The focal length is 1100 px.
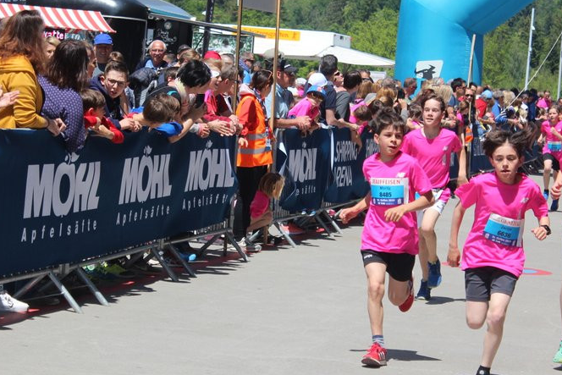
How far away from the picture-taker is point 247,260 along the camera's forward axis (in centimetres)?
1183

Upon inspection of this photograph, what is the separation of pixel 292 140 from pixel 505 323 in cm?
466

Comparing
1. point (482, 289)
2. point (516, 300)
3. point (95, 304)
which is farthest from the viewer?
point (516, 300)

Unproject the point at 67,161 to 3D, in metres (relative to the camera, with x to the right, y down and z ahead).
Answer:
(-1.64, -0.20, 8.51)

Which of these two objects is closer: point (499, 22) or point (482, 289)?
point (482, 289)

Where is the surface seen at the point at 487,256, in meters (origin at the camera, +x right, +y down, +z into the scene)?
(1.35, 0.45, 7.17)

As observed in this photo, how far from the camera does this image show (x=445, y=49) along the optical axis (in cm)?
2477

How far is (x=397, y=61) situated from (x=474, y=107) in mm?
5379

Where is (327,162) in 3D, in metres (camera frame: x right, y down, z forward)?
(0.63, -0.33, 14.72)

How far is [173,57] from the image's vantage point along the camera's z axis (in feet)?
54.8

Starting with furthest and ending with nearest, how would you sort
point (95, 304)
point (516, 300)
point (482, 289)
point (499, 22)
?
point (499, 22)
point (516, 300)
point (95, 304)
point (482, 289)

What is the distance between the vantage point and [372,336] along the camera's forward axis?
746 centimetres

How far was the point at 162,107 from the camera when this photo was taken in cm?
987

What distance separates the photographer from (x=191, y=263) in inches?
449

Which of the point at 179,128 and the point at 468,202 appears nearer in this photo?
the point at 468,202

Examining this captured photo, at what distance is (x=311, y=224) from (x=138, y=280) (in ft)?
16.3

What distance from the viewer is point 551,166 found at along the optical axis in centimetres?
1099

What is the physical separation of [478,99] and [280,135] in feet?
34.3

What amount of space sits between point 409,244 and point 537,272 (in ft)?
17.3

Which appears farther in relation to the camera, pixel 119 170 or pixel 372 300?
pixel 119 170

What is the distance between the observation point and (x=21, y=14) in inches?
325

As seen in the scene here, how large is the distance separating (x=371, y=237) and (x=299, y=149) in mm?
5979

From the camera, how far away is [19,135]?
7853 mm
